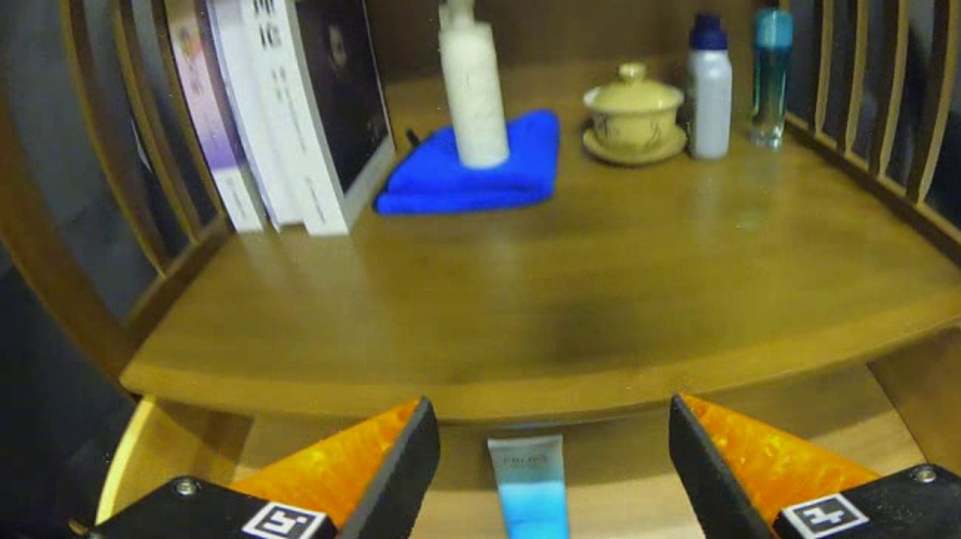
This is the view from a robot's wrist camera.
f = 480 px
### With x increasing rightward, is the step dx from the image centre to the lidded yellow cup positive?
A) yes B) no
A

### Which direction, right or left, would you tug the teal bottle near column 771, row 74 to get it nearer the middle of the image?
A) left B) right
A

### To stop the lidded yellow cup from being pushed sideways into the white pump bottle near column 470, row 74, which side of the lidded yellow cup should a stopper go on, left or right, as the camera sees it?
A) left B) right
A

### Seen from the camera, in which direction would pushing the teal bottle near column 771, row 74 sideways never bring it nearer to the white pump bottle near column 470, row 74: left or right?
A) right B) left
A

